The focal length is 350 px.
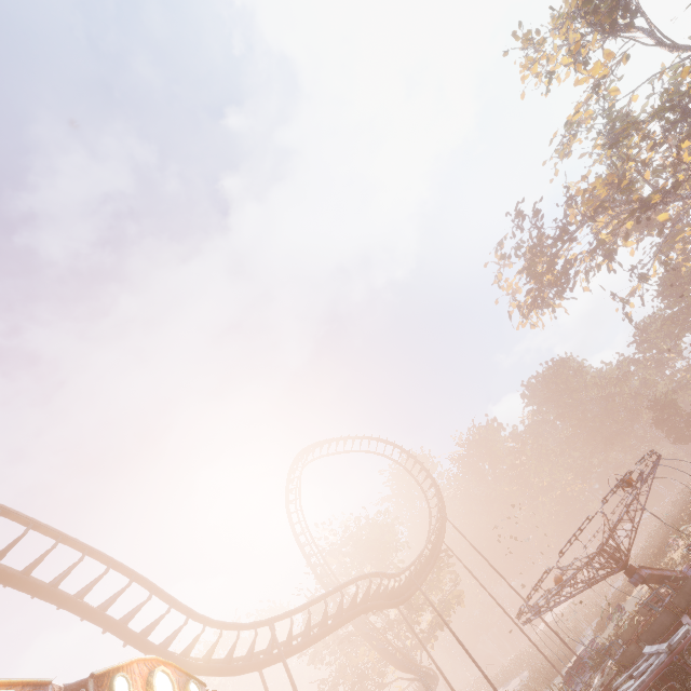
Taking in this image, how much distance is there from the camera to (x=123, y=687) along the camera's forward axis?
306cm

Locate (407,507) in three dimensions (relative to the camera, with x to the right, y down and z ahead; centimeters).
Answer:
(1397, 3657, 7775)

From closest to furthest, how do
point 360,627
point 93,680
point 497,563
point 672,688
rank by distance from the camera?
1. point 93,680
2. point 672,688
3. point 360,627
4. point 497,563

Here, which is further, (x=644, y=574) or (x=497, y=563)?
(x=497, y=563)

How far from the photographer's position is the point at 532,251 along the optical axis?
3294 cm

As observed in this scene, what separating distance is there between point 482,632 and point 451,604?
4198cm

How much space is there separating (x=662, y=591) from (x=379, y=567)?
23.7 meters

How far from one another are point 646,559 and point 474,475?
41440mm

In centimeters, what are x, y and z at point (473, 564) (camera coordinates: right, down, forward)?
(2638, 4509, 7125)

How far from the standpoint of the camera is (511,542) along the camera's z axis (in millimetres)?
60281

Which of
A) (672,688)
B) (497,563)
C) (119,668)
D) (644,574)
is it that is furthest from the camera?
(497,563)

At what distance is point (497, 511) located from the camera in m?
67.1

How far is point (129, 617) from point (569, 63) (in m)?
58.3

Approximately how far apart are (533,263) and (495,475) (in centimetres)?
5674

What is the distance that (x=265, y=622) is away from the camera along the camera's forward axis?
14.2 m

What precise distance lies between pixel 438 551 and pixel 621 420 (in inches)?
1949

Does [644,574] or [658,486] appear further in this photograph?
[658,486]

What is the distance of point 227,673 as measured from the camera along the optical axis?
1305 centimetres

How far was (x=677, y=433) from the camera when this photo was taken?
45688mm

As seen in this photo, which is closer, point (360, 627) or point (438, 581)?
point (360, 627)

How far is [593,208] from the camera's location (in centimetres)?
3180

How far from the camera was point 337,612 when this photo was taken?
16.4 m

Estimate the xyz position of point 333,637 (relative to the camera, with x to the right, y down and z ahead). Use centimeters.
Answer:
(-106, 2483, 2938)
